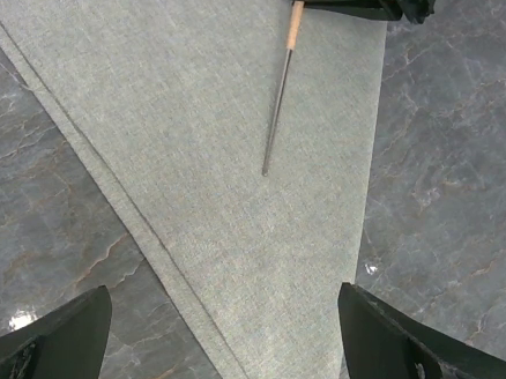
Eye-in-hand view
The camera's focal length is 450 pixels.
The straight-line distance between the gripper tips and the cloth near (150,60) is 0.25 m.
